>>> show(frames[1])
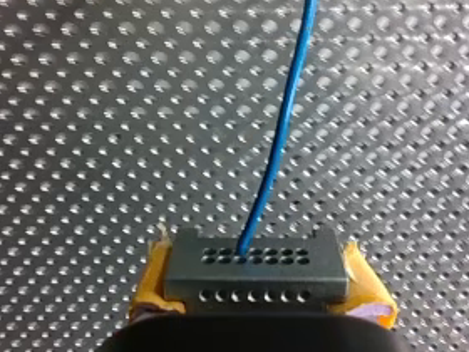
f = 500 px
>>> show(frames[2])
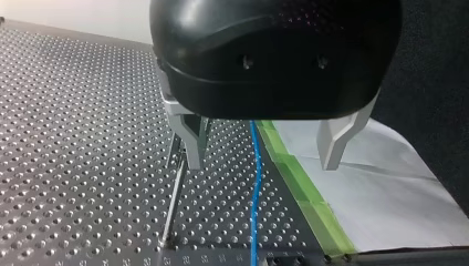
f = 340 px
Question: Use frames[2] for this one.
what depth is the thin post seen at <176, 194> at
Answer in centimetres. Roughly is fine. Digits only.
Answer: 33

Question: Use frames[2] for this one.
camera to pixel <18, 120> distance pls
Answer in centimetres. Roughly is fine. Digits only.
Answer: 47

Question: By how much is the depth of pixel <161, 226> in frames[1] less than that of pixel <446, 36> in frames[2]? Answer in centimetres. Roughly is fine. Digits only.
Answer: 31

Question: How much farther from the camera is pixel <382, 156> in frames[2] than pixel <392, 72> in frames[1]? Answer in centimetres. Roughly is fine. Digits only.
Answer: 35

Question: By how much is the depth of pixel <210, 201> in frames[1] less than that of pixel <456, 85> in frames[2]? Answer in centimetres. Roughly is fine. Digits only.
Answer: 30

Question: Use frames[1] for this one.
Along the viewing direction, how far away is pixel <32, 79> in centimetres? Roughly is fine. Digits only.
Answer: 38

